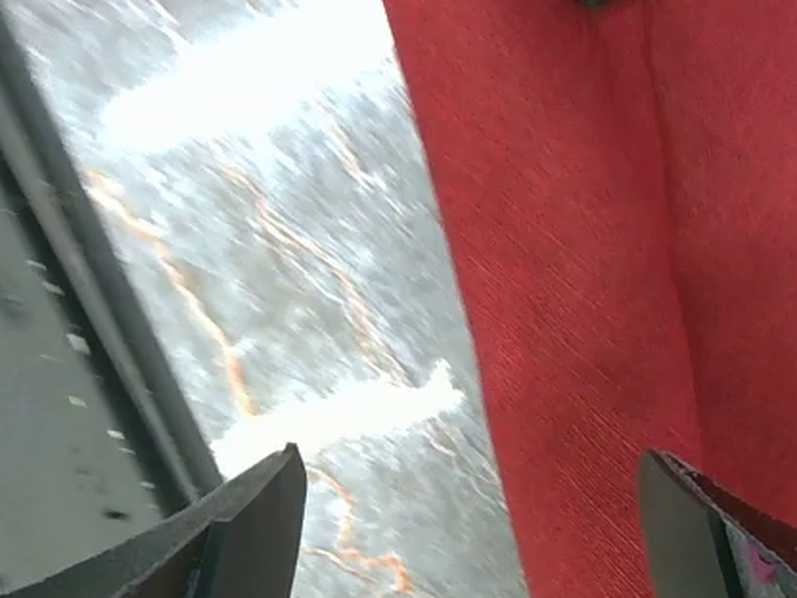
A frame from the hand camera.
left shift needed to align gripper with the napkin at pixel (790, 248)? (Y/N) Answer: N
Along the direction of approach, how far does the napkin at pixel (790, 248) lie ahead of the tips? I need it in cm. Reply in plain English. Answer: In the pointing direction, the distance still to close between the jaws and the napkin at pixel (790, 248) is 7.2 centimetres.
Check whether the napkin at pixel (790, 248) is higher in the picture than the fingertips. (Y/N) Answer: Y.
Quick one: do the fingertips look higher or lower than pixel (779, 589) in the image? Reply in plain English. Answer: The fingertips are higher in the image.
